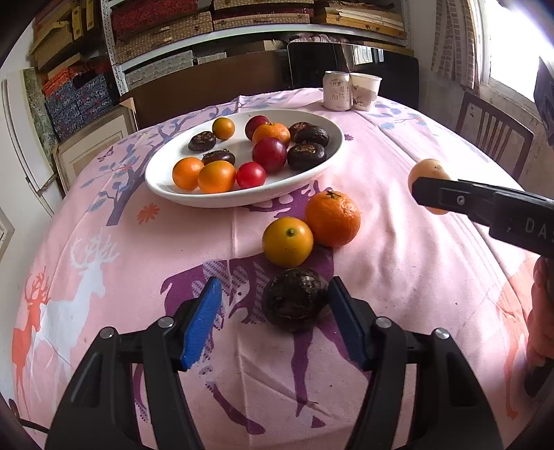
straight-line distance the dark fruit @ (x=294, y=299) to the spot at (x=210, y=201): 10.6 cm.
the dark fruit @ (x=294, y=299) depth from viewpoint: 11.6 cm.
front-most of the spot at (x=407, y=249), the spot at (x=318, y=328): The spot at (x=318, y=328).
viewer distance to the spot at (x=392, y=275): 14.3 cm.
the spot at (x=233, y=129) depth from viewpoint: 31.0 cm.
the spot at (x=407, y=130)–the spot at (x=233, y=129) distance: 31.3 cm.
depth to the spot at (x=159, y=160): 25.5 cm.
